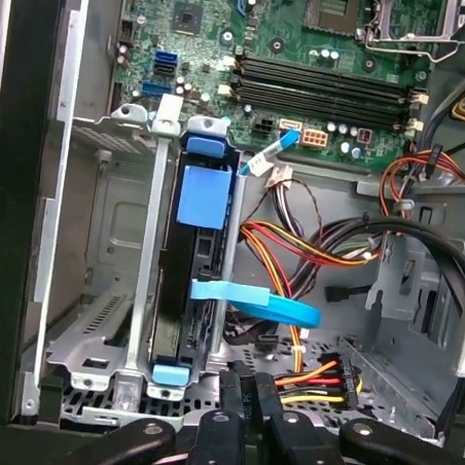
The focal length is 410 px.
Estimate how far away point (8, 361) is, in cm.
16.6
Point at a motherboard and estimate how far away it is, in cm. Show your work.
Location: (267, 57)
Opposite edges: (117, 51), (426, 81)
Size in the image = √((426 - 117)² + (81 - 51)²) = 310 px
Real size ≈ 24.2 cm
Distance = focal length · real size / size in the image = 410 · 24.2 / 310 = 32.0 cm
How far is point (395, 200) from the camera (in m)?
0.328
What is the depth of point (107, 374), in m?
0.187
